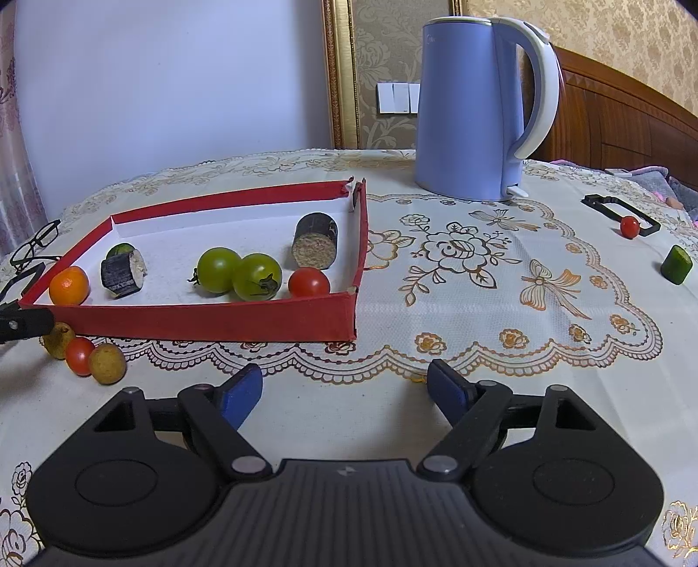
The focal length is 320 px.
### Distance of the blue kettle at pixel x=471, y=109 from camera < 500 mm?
yes

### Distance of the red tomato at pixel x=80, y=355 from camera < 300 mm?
yes

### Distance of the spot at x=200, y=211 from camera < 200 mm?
no

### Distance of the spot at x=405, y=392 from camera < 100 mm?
no

